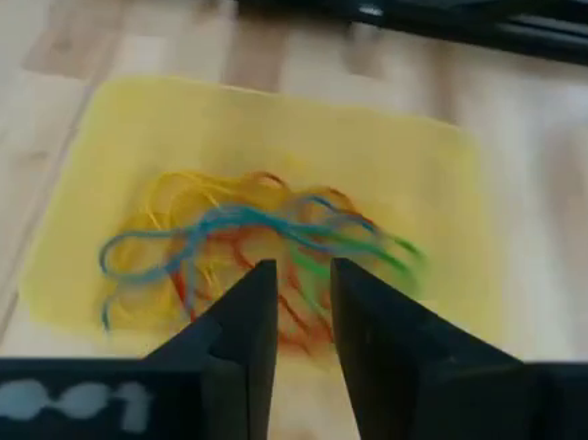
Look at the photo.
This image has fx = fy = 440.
### What planar move lines the claw up with the bin near [159, 132], no forward motion?
Left: 7.4 centimetres, up: 0.8 centimetres.

### Distance the end effector must still advance to draw even with the bin near [159, 132]?
15.2 centimetres.

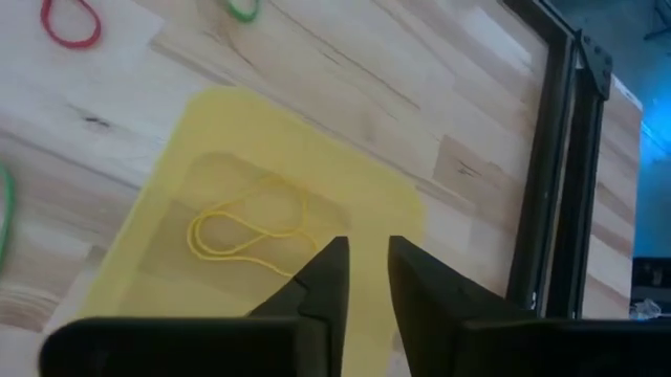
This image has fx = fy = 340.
### Distance the end effector must still advance to draw even with the yellow bin near [304, 189]?
11.7 centimetres.

